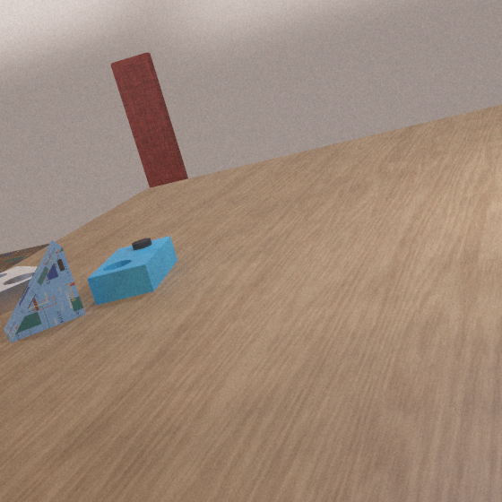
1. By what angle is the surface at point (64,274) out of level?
90°
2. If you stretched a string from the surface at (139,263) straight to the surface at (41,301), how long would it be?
98mm
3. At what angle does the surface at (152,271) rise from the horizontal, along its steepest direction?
89°
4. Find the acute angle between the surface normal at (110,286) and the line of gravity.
90°
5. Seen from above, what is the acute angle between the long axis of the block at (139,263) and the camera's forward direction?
12°
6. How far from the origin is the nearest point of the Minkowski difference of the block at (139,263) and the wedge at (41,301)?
14mm
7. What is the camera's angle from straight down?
77°
